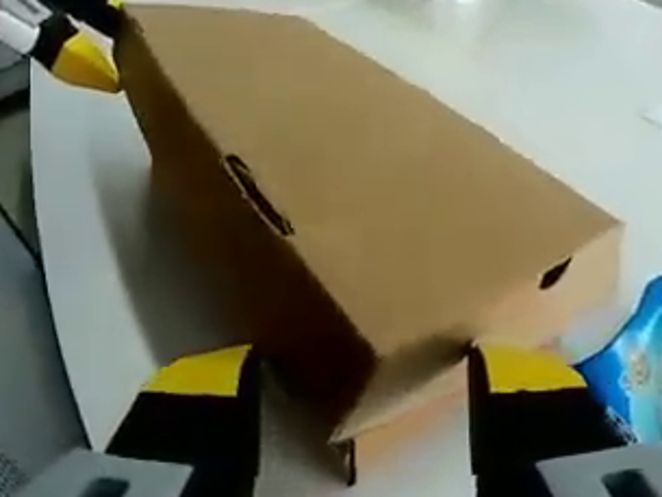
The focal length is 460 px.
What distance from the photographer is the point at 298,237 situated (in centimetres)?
12.0

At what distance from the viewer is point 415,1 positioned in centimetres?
65.0

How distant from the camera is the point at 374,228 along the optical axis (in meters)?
0.126

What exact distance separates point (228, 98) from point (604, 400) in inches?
8.39

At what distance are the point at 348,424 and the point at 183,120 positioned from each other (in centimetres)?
12.7

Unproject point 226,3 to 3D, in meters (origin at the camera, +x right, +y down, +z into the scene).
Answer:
(-0.176, -0.387, 0.649)

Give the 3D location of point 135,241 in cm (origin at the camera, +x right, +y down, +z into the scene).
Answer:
(-13.7, 0.0, 30.4)

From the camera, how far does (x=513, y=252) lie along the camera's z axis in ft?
0.402

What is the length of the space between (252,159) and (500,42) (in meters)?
0.525

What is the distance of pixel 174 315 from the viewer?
26.4 centimetres

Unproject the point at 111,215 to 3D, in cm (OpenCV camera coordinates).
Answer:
(-16.6, -1.8, 32.0)

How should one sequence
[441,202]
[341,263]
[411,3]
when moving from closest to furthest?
[341,263], [441,202], [411,3]

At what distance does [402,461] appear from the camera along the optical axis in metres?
0.206

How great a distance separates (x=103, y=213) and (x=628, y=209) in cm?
41.5

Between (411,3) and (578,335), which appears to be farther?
(411,3)

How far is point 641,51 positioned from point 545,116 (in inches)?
13.54

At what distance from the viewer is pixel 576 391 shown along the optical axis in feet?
0.279

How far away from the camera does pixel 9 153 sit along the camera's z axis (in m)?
1.695

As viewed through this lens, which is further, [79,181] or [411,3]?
[411,3]

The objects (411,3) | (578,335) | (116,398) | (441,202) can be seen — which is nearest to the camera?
(441,202)

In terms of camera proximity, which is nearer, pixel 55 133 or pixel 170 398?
pixel 170 398

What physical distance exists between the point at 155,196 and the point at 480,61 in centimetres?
39.8

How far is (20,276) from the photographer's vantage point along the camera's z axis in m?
0.266
